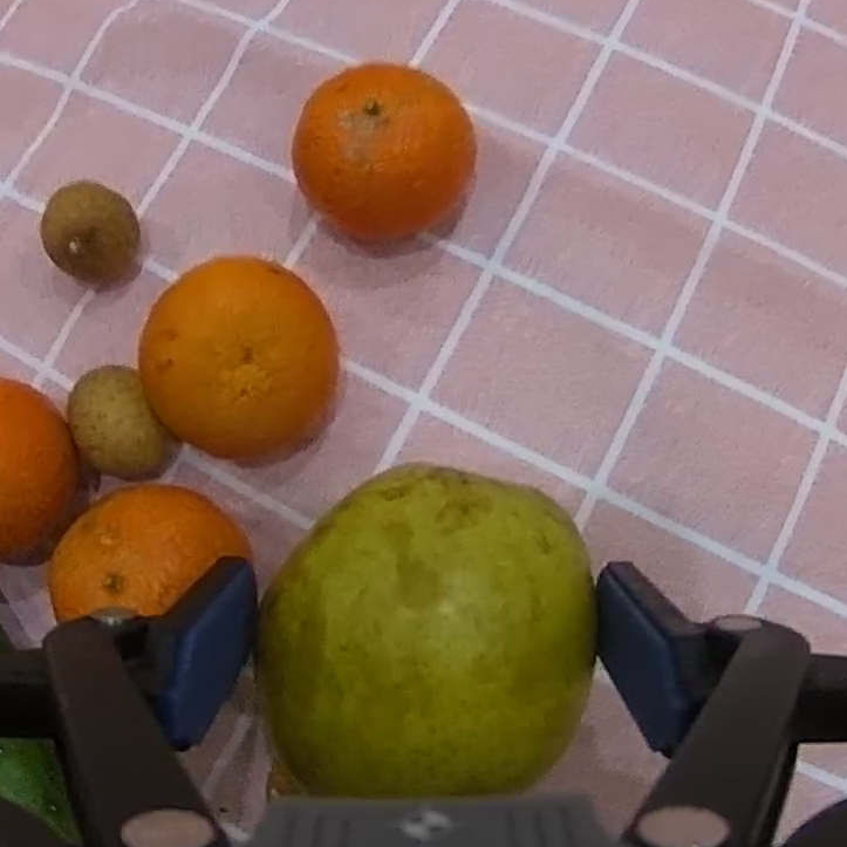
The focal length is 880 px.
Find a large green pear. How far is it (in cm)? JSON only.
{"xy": [428, 632], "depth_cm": 12.0}
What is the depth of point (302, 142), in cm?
19.8
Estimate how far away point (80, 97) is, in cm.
24.0
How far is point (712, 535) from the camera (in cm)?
19.8
